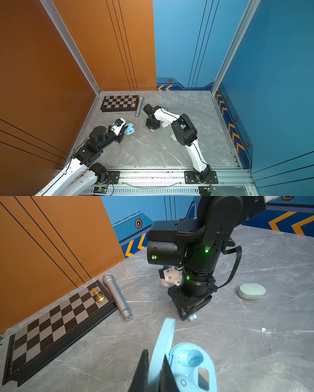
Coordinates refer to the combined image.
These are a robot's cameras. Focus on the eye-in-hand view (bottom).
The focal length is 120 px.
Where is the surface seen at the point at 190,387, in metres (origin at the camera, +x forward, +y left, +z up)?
(0.089, -0.024, -0.065)

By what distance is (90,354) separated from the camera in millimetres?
322

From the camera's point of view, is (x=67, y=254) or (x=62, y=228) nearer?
(x=62, y=228)

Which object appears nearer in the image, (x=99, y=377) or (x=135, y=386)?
(x=135, y=386)

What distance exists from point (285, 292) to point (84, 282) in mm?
750

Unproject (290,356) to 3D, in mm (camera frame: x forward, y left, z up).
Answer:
(249, -270, -119)

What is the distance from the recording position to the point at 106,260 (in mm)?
575

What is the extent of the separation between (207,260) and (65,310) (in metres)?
0.456

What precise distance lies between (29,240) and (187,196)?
2.617 ft

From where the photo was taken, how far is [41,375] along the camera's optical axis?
0.311 metres

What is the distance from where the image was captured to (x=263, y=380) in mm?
235

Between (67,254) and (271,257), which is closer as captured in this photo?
(271,257)

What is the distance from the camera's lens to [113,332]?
1.154ft

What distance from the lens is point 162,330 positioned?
0.095 meters

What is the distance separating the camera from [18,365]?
29.9cm

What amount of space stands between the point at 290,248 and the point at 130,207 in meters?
0.656

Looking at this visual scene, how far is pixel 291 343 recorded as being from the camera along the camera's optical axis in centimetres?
26.3

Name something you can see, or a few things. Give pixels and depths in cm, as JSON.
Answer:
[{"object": "light blue charging case", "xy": [207, 360], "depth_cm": 10.6}]
